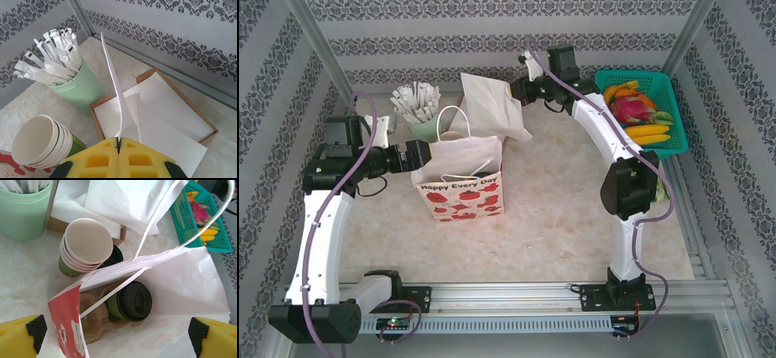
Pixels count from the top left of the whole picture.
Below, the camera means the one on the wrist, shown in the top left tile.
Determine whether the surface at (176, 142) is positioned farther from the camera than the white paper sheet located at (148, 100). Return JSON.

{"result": false}

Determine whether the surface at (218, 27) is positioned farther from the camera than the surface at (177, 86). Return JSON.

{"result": false}

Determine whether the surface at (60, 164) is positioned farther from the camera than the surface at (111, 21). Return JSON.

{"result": false}

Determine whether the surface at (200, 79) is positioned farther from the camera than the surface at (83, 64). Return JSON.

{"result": true}

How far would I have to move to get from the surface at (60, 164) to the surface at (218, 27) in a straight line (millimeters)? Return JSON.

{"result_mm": 336}

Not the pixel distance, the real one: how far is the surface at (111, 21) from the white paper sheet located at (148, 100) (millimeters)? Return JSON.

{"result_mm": 352}

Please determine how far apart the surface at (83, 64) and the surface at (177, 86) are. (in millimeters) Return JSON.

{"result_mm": 261}

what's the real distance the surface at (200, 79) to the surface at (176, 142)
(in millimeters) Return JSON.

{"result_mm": 221}

